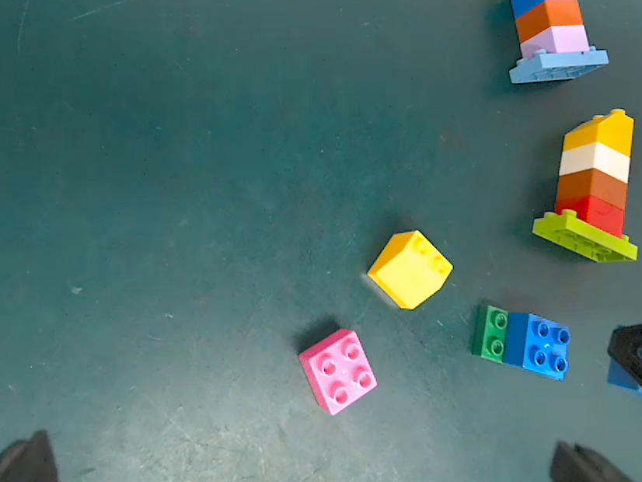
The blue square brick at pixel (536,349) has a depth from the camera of 32.2 centimetres.
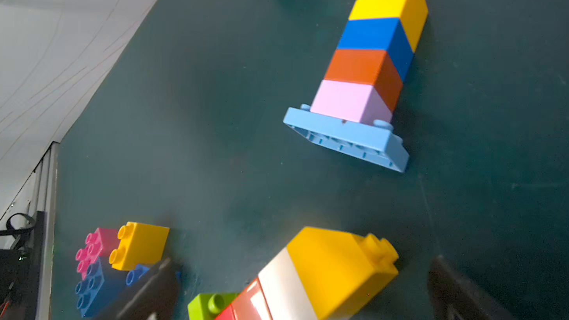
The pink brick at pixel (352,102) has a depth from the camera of 13.6 centimetres.
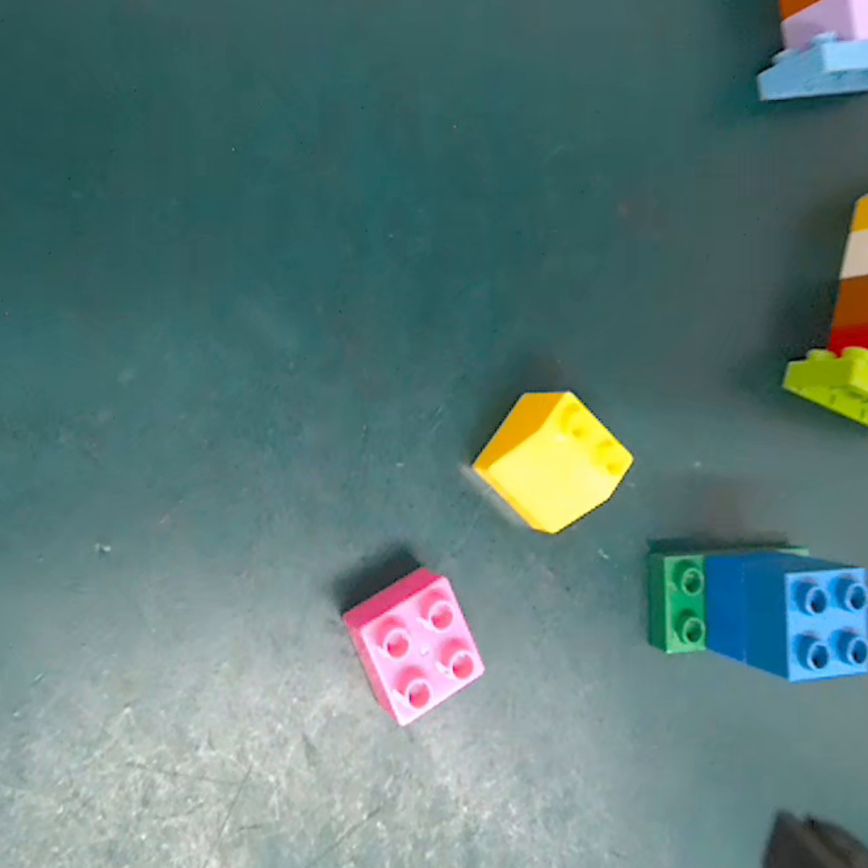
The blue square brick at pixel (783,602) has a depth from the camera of 27.5 centimetres.
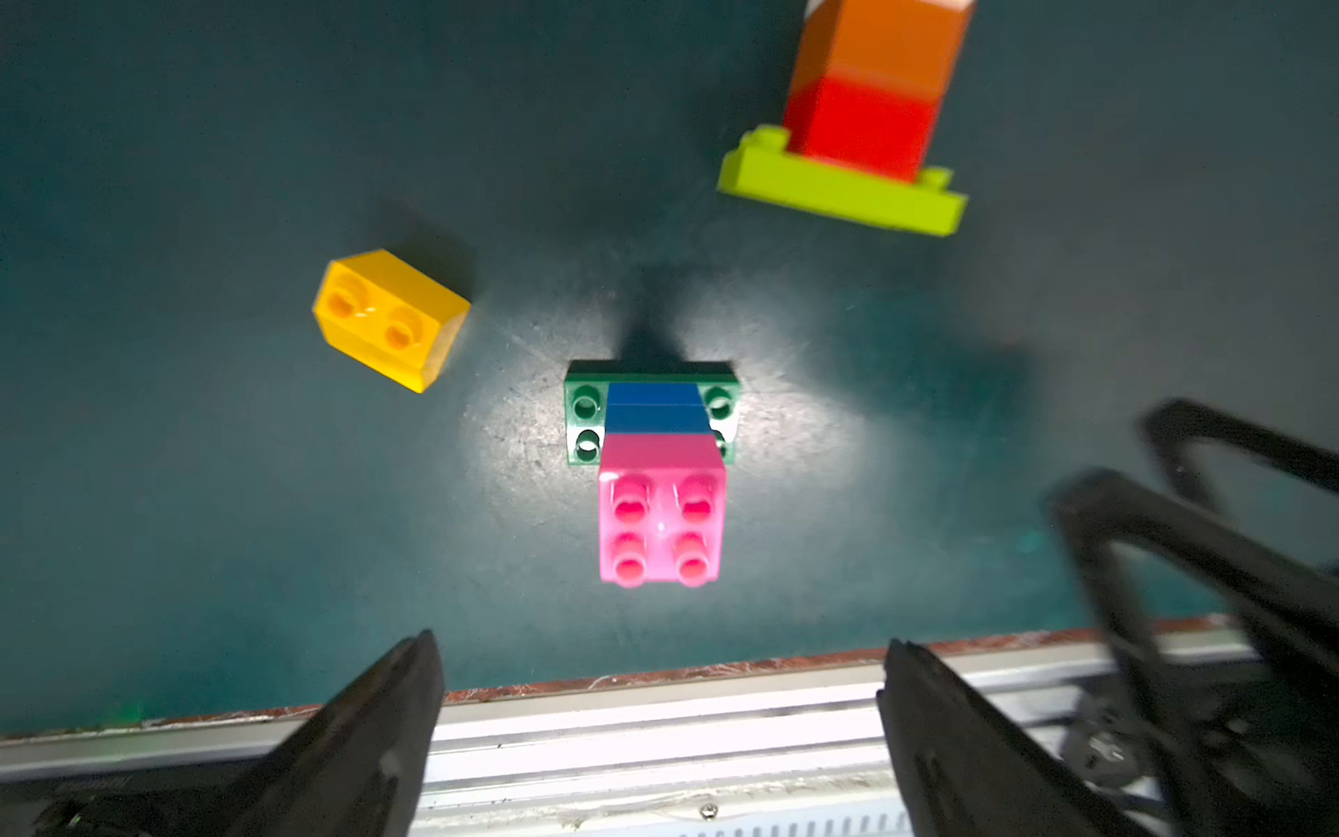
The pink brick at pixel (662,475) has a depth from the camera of 12.1 centimetres.
